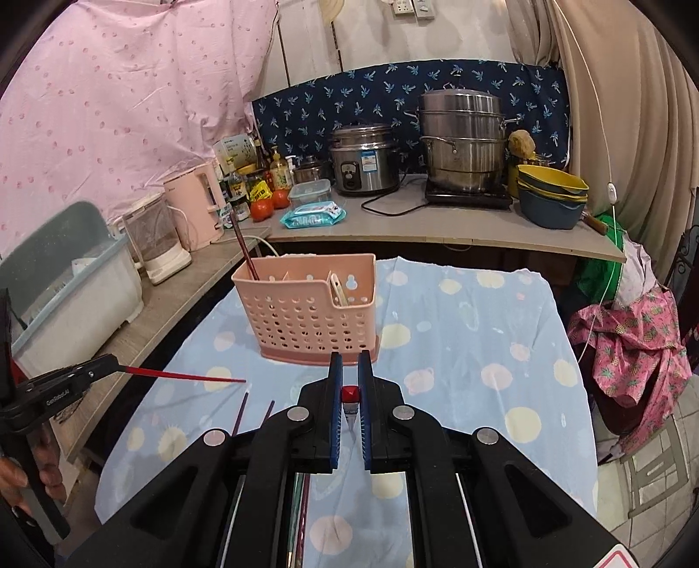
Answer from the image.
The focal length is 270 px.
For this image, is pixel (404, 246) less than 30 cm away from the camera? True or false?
False.
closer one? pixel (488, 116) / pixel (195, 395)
pixel (195, 395)
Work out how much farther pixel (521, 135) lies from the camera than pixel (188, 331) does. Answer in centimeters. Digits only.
13.7
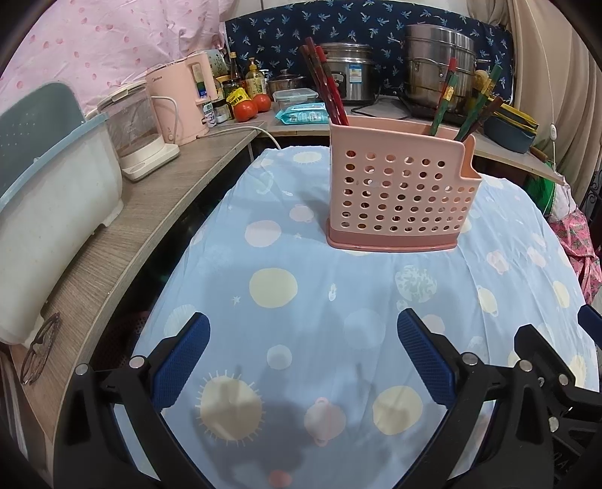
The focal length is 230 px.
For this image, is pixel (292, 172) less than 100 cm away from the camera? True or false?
True.
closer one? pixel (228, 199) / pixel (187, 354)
pixel (187, 354)
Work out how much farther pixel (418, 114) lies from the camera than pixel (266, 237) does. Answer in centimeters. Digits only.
32.8
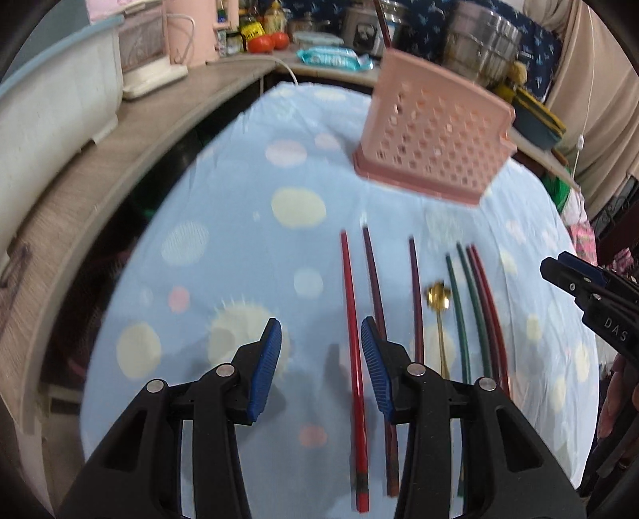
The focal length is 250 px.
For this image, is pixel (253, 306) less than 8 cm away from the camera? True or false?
False.
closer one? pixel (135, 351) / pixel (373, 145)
pixel (135, 351)
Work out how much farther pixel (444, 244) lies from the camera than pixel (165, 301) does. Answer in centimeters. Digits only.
6.8
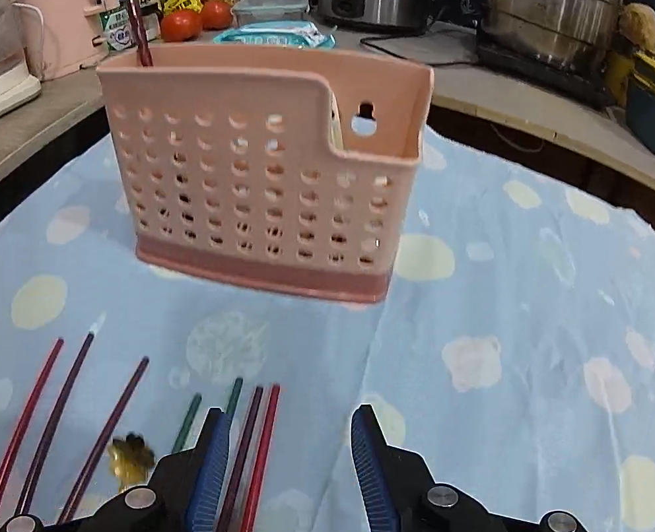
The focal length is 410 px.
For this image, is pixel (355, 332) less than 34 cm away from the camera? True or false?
True.
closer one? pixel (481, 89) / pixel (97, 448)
pixel (97, 448)
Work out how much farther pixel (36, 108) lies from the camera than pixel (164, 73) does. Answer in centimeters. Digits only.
25.6
